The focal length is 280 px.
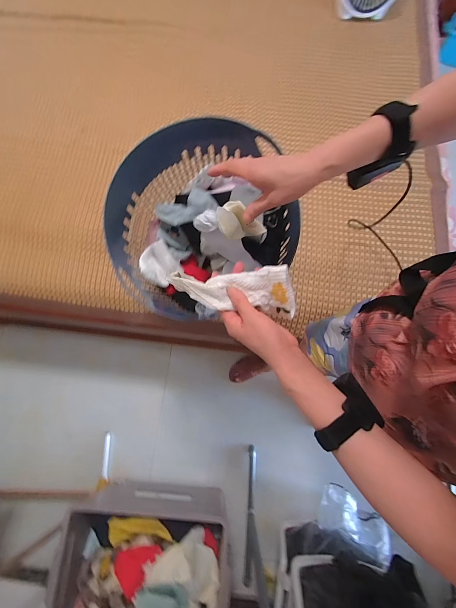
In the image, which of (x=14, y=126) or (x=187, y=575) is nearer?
(x=187, y=575)

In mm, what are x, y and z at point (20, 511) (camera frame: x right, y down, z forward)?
(-867, 865, 1162)

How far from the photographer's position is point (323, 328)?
61.3 cm

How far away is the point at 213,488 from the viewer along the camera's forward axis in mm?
1144

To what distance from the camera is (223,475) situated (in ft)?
3.821

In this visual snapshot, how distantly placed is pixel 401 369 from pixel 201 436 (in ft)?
3.399

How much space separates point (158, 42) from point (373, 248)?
1.207 meters

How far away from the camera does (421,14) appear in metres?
1.145

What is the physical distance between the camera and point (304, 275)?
78.0cm

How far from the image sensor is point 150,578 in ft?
2.524

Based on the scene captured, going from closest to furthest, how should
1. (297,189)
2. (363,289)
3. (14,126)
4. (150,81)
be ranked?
1. (297,189)
2. (363,289)
3. (14,126)
4. (150,81)

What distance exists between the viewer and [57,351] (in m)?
1.301

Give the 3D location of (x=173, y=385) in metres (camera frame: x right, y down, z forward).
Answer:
(-0.252, 0.376, 1.281)

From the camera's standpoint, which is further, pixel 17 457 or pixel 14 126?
pixel 17 457

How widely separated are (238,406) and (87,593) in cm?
75.4

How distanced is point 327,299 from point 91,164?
2.758 feet

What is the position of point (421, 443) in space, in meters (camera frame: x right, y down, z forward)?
(0.250, 0.181, 0.360)

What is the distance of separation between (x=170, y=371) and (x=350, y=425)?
1.100 metres

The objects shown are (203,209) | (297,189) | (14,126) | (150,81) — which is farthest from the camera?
(150,81)

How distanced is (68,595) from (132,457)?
0.419m

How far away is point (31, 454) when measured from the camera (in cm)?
115.2

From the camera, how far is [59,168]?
89.3 cm

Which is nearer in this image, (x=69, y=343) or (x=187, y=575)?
(x=187, y=575)
